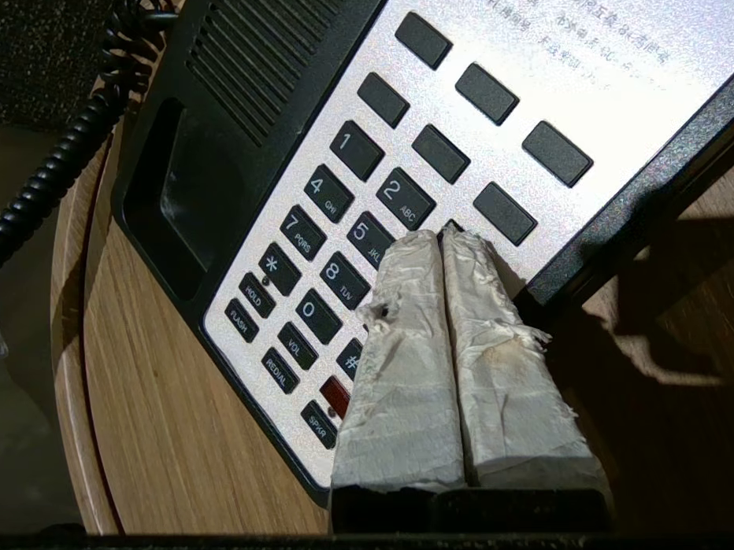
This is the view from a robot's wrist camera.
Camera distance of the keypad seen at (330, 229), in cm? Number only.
14.5
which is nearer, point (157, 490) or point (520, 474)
point (520, 474)
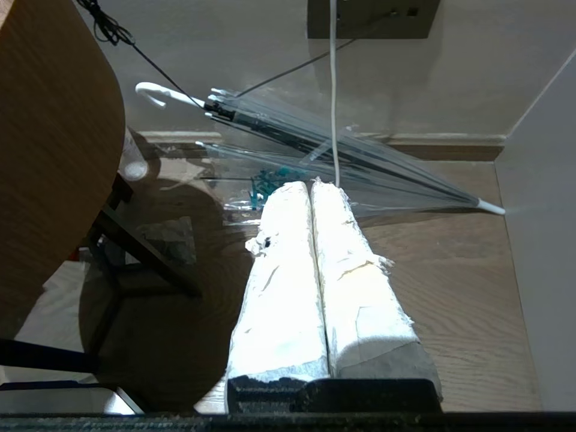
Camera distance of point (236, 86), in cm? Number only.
67.3
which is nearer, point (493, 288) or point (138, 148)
point (493, 288)
